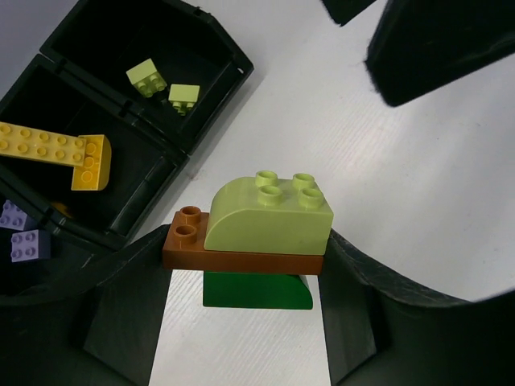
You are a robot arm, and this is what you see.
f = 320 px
Hey, the gripper's getting a bit close to the lilac brick @ [30, 245] — which way should it scoot sideways to line up?
left
If the robot picked up the green brick @ [263, 213], would it need to carry it left or right to reach the lilac brick @ [30, 245]?
left
Along the camera's depth axis, is the green brick @ [263, 213] closer or farther than the lilac brick @ [30, 245]?
closer
